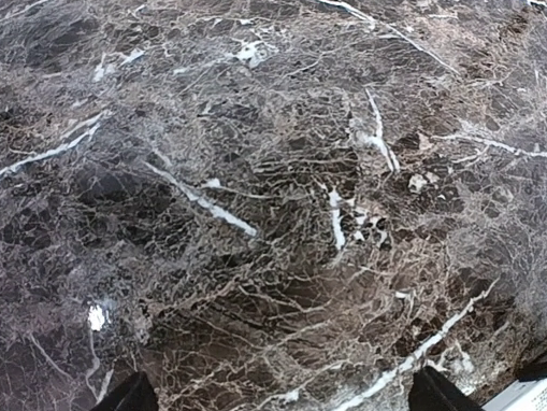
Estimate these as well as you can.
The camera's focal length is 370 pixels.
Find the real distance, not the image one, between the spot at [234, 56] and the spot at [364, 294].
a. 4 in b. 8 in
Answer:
b
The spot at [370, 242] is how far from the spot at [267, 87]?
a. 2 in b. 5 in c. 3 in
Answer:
b
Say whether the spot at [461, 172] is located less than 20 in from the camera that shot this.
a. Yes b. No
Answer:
a
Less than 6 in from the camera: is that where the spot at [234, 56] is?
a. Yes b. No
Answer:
b
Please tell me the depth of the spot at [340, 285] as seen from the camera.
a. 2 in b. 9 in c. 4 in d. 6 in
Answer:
b
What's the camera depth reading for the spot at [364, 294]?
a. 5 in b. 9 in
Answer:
b
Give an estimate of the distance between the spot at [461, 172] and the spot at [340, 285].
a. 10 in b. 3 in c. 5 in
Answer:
c
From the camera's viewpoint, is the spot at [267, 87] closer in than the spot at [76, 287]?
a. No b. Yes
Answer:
a
